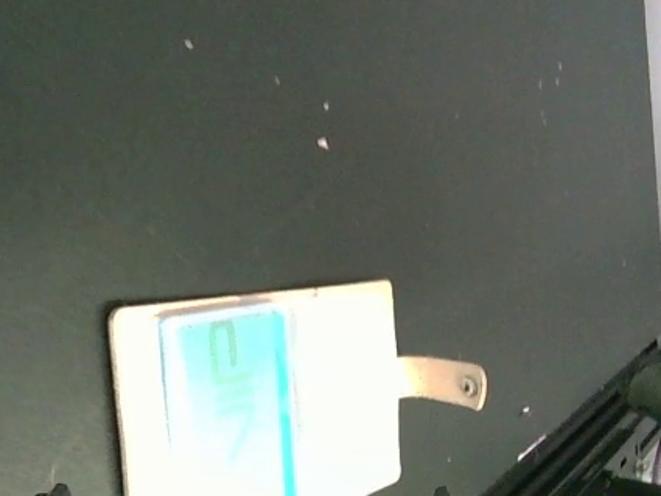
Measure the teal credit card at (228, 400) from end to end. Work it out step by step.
True span: about 6.6 cm
Edge pixels: (222, 310), (235, 479)
Apparent span = sqrt((235 - 222)^2 + (479 - 310)^2) = 169 px
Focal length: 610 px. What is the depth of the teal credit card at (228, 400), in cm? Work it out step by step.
Distance = focal length * true span / apparent span = 610 * 6.6 / 169 = 23.8 cm
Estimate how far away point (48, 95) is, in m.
0.20
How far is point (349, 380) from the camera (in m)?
0.29
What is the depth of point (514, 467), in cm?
41.0
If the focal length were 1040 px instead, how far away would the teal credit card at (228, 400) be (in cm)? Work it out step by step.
Distance = focal length * true span / apparent span = 1040 * 6.6 / 169 = 40.6 cm
